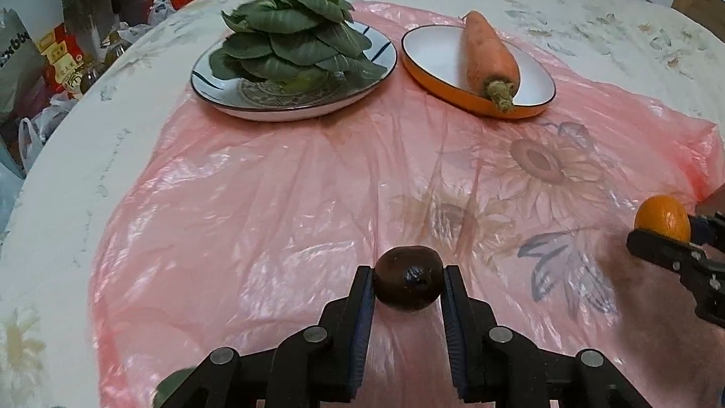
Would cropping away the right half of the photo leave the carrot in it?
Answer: no
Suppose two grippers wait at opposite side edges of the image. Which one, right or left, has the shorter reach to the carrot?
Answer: right
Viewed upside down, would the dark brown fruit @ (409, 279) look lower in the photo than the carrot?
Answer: no
